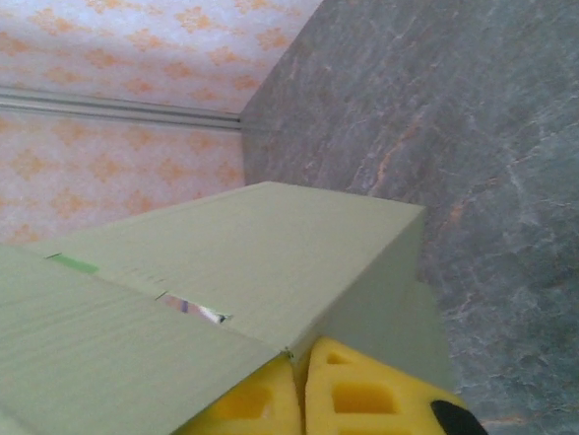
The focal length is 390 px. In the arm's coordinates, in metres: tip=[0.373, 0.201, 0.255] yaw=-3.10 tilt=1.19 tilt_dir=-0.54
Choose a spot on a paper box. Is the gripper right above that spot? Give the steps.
Paper box: pixel (230, 265)
Spot straight below the gripper: right of the picture
Offset right in the picture ≈ -0.028 m
Offset up in the picture ≈ 0.021 m
Picture right, in the arm's axes = (cos(yaw), sin(yaw)) = (cos(-3.10), sin(-3.10)) = (-0.999, -0.042)
Picture up, in the arm's axes = (-sin(yaw), cos(yaw)) = (0.042, -0.999)
Move = offset right * picture right + offset up * picture up = -0.028 * (-0.999, -0.042) + 0.021 * (0.042, -0.999) = (0.029, -0.020) m
Target = tip + move = (0.373, 0.201) + (0.029, -0.020) = (0.402, 0.181) m
Length of the move = sqrt(0.029^2 + (-0.020)^2) = 0.035 m
Lined up (within 0.02 m)? 0.035 >= 0.02, so no
